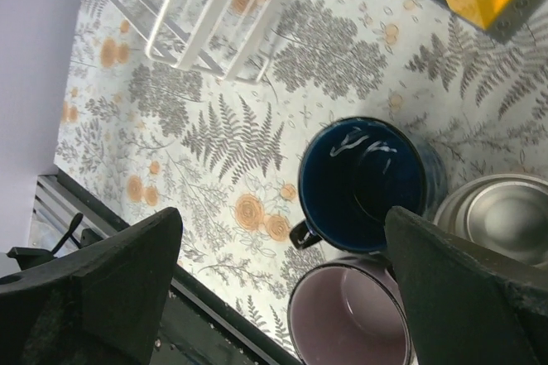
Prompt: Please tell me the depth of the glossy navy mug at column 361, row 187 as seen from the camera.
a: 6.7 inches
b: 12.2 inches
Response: b

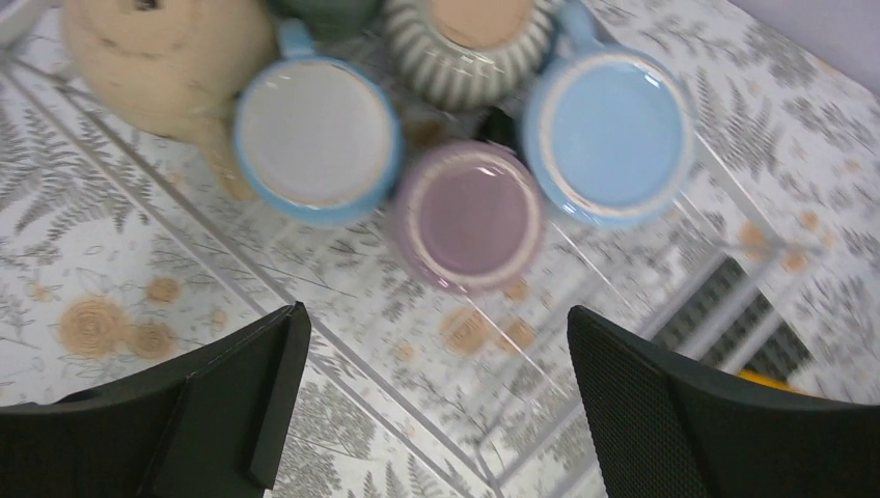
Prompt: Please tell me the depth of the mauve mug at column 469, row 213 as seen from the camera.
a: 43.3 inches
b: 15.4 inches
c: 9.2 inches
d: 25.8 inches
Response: c

